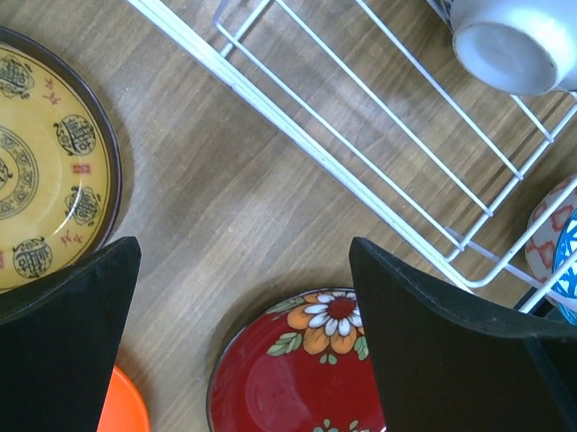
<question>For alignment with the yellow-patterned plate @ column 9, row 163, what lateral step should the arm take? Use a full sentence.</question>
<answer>The lateral shift required before the jaws line up with the yellow-patterned plate @ column 9, row 163 is 5.2 inches left.</answer>
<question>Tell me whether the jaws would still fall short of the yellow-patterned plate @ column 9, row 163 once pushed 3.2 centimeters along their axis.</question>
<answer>yes</answer>
